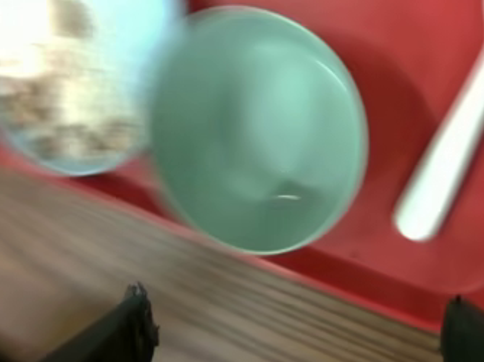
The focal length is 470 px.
In the wrist camera image, what side-to-side and up-down translation aligns the tool tip with the red tray at x=418, y=19?
right by 2.3 in / up by 1.2 in
if the hand moves 3.4 in straight ahead, does it still fall short of the red tray at x=418, y=19
Answer yes or no.
yes
